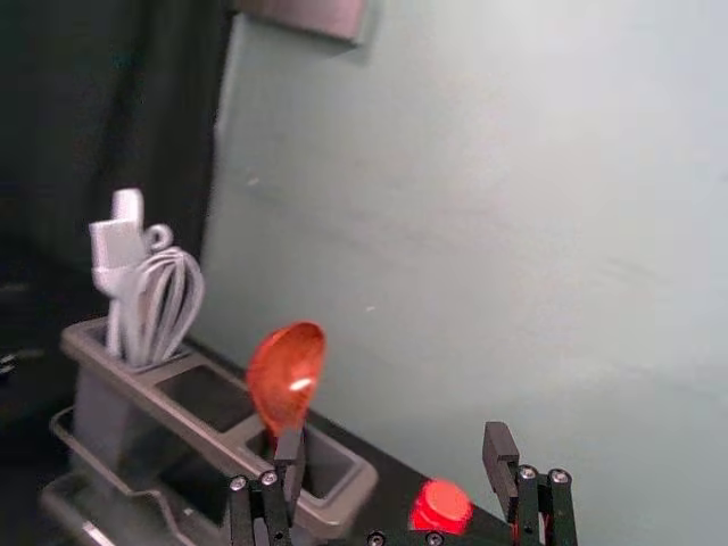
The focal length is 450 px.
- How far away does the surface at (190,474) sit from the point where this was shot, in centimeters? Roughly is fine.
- approximately 43 centimeters
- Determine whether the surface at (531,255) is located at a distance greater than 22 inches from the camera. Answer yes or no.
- yes
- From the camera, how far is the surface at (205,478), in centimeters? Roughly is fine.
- approximately 43 centimeters
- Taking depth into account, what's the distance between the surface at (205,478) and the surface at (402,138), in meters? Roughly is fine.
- approximately 0.59 meters
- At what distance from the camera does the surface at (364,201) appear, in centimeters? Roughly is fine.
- approximately 82 centimeters
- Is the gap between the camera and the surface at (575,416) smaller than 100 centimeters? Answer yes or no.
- yes
